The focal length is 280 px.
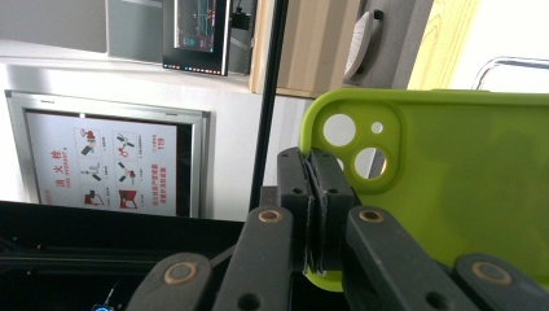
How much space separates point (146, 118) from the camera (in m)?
1.218

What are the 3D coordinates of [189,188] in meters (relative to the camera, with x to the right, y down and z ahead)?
(-0.416, 0.162, 1.363)

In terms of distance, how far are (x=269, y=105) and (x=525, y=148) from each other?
907mm

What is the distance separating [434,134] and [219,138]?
1.246 m

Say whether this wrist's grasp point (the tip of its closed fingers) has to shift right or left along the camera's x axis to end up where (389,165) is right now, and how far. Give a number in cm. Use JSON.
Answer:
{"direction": "right", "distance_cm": 3.0}

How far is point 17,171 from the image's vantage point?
1216 millimetres

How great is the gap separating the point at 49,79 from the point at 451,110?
4.699 ft

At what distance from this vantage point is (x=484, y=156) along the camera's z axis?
3.69 inches

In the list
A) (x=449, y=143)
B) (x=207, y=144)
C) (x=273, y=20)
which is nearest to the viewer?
(x=449, y=143)

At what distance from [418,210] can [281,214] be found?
0.181 ft

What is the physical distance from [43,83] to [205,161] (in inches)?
27.94

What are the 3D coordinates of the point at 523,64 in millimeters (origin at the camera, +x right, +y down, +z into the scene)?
(110, -40, 123)

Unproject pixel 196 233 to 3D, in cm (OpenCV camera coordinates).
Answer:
(-33.7, 33.4, 119.0)

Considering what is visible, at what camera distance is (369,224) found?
0.213ft

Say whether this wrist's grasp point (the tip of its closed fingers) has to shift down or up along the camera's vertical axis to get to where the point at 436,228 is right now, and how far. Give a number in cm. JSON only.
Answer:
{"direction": "down", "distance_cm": 1.8}

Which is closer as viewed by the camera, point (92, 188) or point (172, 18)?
point (92, 188)

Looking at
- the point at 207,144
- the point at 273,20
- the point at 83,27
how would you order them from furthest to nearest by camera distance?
the point at 83,27, the point at 207,144, the point at 273,20

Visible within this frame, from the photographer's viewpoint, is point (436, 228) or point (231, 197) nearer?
point (436, 228)

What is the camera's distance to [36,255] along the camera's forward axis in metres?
1.069

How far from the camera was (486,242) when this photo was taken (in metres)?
0.098

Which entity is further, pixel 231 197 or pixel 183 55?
pixel 183 55

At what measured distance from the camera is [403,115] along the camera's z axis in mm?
93

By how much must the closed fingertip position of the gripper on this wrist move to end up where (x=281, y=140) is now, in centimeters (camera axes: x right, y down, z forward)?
(2.0, -7.7, 124.3)

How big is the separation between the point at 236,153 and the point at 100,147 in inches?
23.59

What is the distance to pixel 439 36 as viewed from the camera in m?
0.300

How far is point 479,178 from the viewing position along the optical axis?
0.095 meters

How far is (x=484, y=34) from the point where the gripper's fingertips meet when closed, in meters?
0.221
